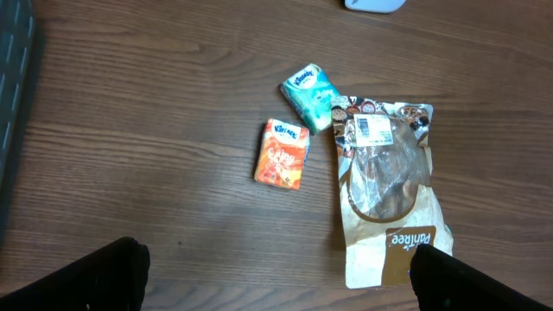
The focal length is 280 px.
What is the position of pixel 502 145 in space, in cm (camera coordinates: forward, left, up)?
(43.1, -34.9, 1.7)

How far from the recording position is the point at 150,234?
30.5 centimetres

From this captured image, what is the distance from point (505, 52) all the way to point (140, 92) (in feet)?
1.842

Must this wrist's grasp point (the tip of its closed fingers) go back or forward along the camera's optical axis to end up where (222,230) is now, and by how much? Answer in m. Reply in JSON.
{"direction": "forward", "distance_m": 0.226}

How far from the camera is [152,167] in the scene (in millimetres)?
314

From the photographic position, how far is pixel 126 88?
0.318m

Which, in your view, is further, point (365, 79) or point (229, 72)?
point (365, 79)

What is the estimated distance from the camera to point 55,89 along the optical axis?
30.1cm

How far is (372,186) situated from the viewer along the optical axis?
0.337m

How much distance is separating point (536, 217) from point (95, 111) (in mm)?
627

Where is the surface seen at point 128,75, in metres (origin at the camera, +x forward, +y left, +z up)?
(0.320, 0.172, 0.093)

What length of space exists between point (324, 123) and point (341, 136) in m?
0.025

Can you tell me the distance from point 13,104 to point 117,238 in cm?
16.2

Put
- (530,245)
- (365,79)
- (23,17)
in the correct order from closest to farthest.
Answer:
1. (23,17)
2. (365,79)
3. (530,245)

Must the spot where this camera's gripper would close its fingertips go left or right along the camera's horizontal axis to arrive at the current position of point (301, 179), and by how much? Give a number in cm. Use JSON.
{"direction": "right", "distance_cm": 3.0}

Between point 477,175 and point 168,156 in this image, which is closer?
point 168,156

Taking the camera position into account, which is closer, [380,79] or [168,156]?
[168,156]

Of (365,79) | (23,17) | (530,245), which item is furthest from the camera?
(530,245)

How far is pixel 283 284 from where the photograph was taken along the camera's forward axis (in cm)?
32.9

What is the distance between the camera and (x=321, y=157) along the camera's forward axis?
14.17 inches

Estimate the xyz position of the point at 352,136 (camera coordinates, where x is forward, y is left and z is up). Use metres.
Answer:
(0.337, -0.090, 0.024)

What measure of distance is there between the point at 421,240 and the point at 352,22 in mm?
303

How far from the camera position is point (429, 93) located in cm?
41.2

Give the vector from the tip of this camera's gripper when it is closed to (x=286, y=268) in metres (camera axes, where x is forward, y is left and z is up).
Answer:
(0.237, -0.011, -0.099)

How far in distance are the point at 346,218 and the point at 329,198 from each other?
0.036 metres

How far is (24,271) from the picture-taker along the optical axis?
10.85 inches

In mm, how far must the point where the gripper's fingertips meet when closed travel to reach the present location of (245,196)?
241
